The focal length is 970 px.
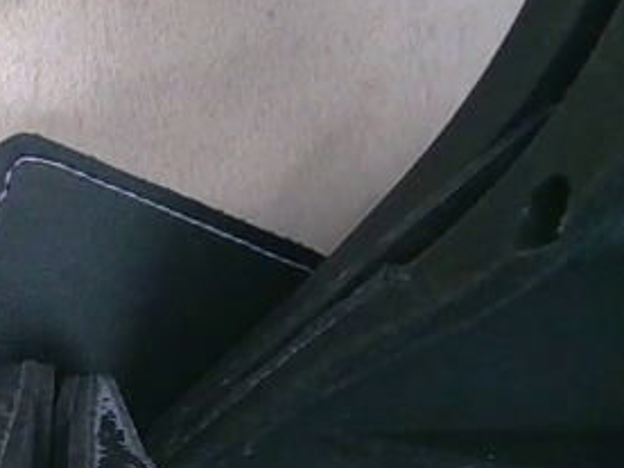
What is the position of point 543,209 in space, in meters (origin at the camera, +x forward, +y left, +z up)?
(0.111, -0.024, 0.003)

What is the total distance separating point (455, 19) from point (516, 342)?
0.101m

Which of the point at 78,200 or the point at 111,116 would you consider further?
the point at 111,116

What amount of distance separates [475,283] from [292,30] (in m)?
0.092

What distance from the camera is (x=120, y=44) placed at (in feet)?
0.569

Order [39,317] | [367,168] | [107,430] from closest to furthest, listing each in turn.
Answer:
1. [107,430]
2. [39,317]
3. [367,168]

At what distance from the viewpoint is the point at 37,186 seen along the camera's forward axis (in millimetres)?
143

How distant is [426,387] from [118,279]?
0.052 m

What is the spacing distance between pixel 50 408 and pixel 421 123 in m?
0.106

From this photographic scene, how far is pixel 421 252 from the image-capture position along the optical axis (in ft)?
0.420

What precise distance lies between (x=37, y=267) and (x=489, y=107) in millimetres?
69

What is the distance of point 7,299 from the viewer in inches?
5.64

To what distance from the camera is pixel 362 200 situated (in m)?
0.203

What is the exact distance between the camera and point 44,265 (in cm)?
14.5

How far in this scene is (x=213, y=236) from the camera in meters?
0.159

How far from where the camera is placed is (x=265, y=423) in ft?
0.432

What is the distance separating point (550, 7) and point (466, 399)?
0.049m

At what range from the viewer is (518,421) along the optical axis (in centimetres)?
13.2

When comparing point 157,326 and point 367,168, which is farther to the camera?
point 367,168

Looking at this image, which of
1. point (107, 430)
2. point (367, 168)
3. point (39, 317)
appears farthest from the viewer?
point (367, 168)

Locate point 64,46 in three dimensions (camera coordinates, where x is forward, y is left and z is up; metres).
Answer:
(0.168, 0.044, 0.034)

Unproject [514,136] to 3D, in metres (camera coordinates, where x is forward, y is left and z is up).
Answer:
(0.122, -0.023, 0.012)

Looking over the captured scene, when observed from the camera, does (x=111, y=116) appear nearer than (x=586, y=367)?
No
